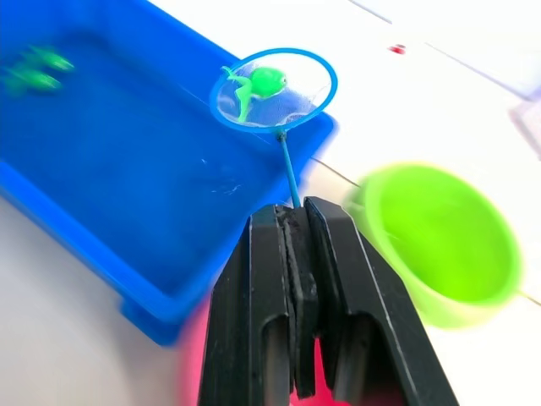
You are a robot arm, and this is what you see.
Q1. What depth does the camera see the spot at [319, 309] at?
A. 43 millimetres
B. 64 millimetres
C. 29 millimetres
A1. B

Q2. The spot at [69, 68] is how far from the camera?
A. 1217 millimetres
B. 596 millimetres
C. 143 millimetres
D. 292 millimetres
A2. D

Q3. Report the depth value at the spot at [94, 305].
A. 357 millimetres
B. 210 millimetres
C. 608 millimetres
A3. B

Q4. what is distance of the spot at [379, 33] to the camera
A. 171 millimetres
B. 381 millimetres
C. 255 millimetres
D. 569 millimetres
A4. D

Q5. What's the z-distance of the spot at [314, 336] from the camera?
A. 103 millimetres
B. 24 millimetres
C. 63 millimetres
D. 39 millimetres
A5. C

